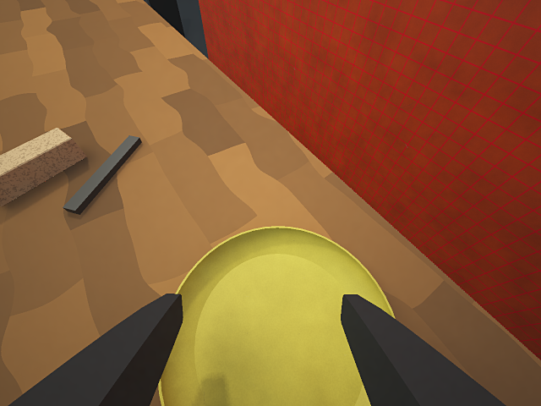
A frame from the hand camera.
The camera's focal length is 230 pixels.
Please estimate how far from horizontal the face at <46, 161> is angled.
90°.

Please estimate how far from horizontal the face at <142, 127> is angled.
0°.

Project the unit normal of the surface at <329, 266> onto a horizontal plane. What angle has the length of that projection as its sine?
25°.

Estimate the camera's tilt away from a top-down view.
35°.

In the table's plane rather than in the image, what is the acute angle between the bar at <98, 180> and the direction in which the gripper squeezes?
76°.

